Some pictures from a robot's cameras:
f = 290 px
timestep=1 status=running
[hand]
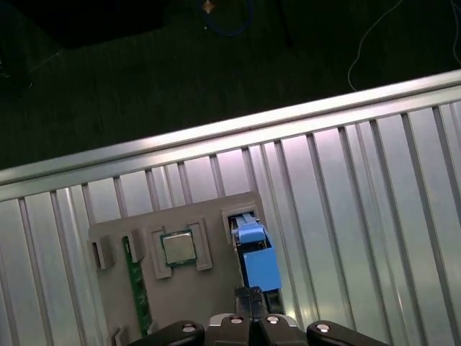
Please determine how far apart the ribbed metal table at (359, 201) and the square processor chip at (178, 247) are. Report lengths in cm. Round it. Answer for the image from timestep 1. 22
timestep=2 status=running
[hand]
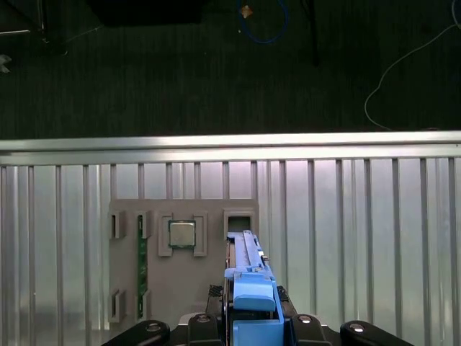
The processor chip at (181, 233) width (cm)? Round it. 4
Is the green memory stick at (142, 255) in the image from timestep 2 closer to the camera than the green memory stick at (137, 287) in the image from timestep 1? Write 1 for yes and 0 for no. 0
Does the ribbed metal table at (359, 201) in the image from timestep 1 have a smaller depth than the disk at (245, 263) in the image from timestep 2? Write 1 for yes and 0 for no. 0
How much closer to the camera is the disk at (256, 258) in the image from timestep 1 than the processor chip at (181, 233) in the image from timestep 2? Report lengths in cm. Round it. 19
